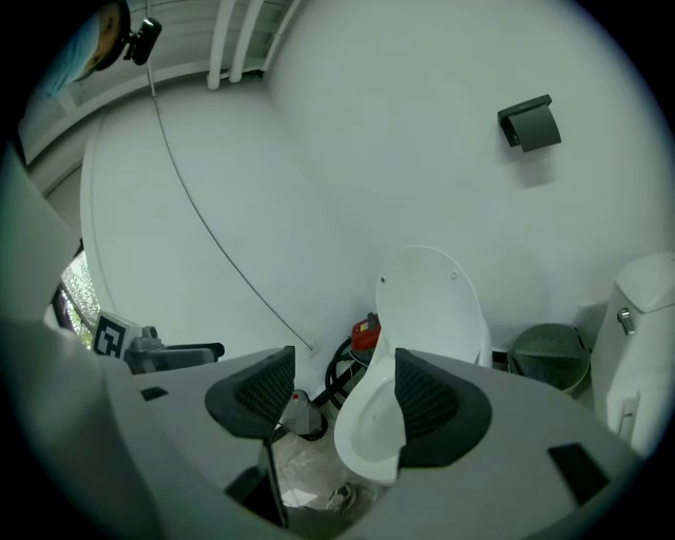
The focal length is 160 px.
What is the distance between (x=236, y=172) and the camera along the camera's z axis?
0.777 meters

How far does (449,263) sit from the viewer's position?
1.217 ft

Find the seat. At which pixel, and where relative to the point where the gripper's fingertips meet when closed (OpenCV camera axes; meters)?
(432, 305), offset (0.290, 0.052, 0.337)

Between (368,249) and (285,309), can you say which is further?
(368,249)

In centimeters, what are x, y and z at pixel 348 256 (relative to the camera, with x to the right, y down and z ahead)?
(6.1, -10.8, 119.3)

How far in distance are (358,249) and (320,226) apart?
31.0cm

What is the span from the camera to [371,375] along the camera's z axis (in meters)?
0.559

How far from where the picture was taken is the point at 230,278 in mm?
740

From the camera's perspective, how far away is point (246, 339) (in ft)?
2.460

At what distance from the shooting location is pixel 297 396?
0.810 m

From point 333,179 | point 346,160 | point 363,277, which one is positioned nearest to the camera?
point 346,160

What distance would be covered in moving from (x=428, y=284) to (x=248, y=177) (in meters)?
1.099

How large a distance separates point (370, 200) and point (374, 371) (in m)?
0.841

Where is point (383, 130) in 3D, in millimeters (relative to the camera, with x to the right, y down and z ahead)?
(196, -647, 577)

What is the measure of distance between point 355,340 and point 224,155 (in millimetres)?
1381

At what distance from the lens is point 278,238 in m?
0.906

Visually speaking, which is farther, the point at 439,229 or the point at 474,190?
the point at 439,229

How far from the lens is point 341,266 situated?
45.23 inches
